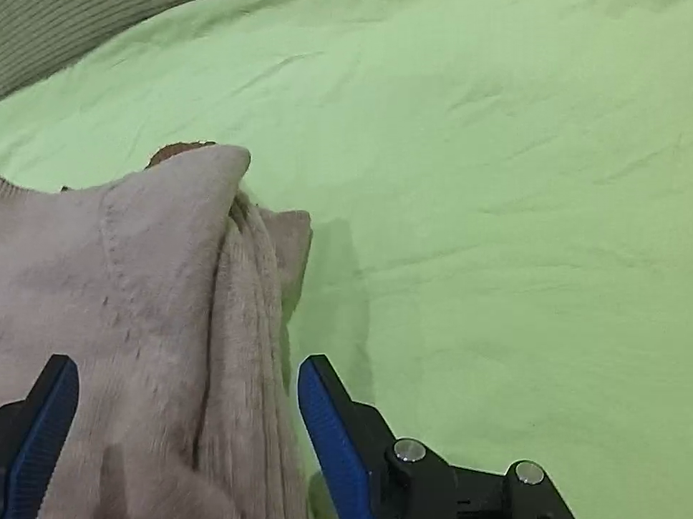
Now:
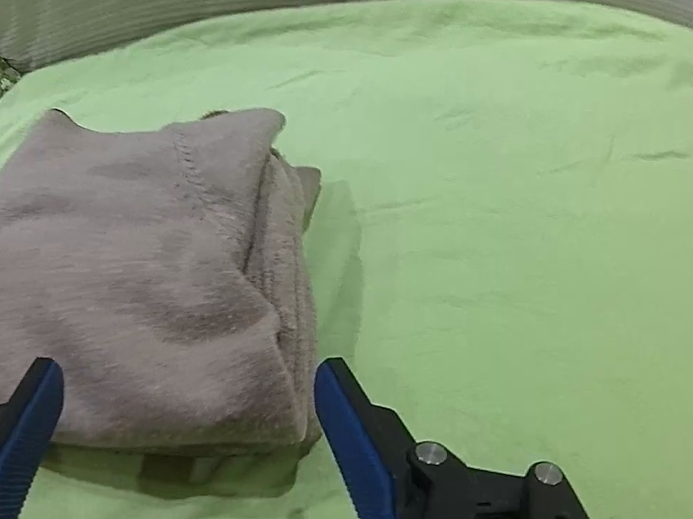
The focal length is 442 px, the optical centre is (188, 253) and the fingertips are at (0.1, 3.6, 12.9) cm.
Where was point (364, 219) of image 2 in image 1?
[374, 284]
